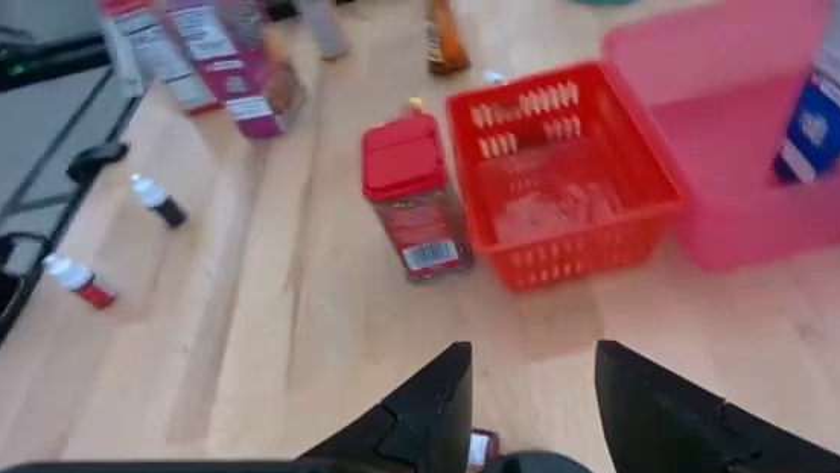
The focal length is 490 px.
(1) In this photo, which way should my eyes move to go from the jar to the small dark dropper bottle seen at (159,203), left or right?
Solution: left
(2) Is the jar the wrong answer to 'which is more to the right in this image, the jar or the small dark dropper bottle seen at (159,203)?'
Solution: no
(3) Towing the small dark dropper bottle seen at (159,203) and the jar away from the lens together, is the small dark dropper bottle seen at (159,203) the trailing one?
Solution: no
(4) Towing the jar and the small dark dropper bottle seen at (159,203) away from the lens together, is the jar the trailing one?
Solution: yes
